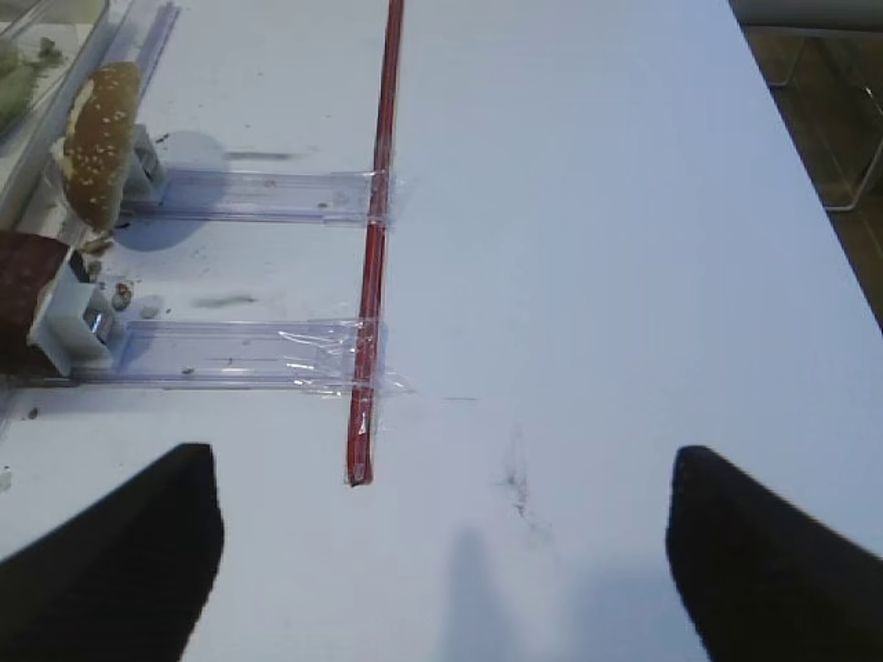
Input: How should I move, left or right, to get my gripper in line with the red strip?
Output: left
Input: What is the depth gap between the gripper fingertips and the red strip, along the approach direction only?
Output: 0.154 m
